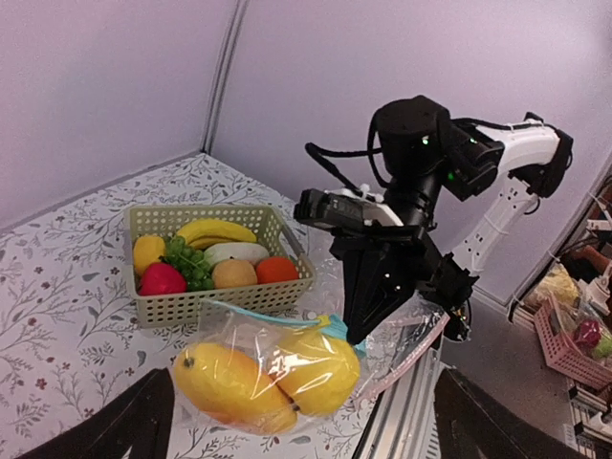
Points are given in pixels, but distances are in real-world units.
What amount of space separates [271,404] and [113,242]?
48.2cm

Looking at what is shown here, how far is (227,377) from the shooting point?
19.6 centimetres

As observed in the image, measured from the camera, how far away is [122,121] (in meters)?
0.651

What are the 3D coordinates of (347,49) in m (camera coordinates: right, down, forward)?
(0.108, -0.427, 0.710)

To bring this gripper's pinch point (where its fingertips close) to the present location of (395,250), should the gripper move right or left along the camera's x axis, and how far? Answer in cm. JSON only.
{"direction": "right", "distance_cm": 8.0}

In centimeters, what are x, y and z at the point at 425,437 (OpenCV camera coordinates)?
(18.9, 32.9, 40.7)

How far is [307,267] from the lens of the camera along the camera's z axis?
1.760 ft

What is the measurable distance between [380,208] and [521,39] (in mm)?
623

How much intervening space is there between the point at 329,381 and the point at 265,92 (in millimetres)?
806

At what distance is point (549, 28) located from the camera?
1.567 feet

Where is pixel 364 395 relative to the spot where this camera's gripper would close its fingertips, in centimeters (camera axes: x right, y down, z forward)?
(9.4, 20.9, 35.4)

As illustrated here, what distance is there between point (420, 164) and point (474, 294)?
638mm

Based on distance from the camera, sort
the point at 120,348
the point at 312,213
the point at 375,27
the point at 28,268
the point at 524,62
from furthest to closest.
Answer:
the point at 375,27 > the point at 524,62 > the point at 28,268 > the point at 120,348 > the point at 312,213

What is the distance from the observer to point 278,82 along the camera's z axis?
0.824 metres

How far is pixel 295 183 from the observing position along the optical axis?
3.049ft

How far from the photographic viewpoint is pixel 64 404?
0.290 meters

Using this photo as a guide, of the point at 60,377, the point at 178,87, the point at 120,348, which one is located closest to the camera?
the point at 60,377

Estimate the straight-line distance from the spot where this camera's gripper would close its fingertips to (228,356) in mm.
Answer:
130

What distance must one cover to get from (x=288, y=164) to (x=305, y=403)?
764mm

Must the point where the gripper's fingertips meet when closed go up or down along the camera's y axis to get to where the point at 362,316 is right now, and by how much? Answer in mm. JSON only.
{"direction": "down", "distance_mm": 26}

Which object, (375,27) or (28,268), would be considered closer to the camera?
(28,268)

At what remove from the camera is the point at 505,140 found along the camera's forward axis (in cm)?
32.9

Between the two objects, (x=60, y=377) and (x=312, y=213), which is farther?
(x=60, y=377)

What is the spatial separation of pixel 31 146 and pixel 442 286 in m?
0.833

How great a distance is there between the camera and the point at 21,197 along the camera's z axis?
48.0 cm

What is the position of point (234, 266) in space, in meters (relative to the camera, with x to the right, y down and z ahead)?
(-0.105, 0.064, 0.494)

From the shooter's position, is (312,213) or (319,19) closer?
(312,213)
